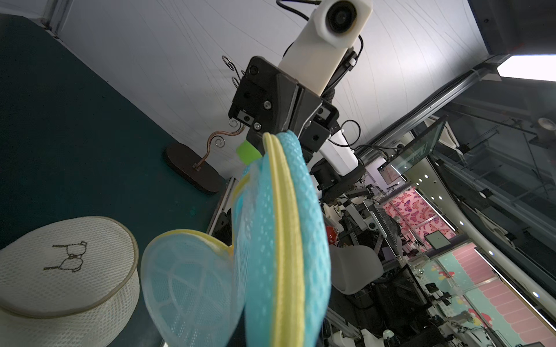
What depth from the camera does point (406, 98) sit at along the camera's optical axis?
0.606m

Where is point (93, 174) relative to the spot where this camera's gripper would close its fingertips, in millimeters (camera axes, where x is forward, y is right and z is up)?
(280, -349, 38)

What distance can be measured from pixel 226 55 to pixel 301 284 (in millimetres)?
717

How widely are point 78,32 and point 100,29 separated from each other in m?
0.056

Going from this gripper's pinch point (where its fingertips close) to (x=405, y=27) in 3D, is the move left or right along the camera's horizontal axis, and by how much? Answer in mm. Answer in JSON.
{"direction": "right", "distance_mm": 349}

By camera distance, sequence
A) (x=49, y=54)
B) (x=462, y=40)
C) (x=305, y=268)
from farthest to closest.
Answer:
(x=462, y=40) → (x=49, y=54) → (x=305, y=268)

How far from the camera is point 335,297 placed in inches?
9.16

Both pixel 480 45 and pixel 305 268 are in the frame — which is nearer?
pixel 305 268

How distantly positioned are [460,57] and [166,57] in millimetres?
882

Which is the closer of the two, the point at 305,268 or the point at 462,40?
the point at 305,268

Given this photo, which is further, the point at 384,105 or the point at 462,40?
the point at 384,105

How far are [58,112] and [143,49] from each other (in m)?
0.335

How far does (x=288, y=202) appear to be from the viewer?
2.96 inches

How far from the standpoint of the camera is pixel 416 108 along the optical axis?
614 millimetres

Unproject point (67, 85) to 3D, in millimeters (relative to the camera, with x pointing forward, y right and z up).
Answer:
(426, -453, 168)

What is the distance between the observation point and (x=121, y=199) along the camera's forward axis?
0.390m

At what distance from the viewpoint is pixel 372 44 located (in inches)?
22.06

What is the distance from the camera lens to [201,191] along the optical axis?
52.9cm

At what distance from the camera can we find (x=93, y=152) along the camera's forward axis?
394 millimetres

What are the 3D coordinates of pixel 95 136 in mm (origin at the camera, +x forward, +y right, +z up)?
(413, -379, 63)

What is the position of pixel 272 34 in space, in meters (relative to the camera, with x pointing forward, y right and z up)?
(0.602, -0.005, 0.385)

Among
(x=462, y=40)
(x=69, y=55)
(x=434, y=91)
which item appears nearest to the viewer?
(x=69, y=55)

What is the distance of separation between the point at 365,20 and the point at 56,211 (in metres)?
0.481

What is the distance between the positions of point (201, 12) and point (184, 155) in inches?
16.19

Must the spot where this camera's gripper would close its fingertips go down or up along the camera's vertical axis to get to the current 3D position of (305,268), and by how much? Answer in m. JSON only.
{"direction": "up", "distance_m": 0.020}

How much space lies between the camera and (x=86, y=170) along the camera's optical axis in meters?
0.371

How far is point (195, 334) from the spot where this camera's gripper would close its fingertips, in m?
0.106
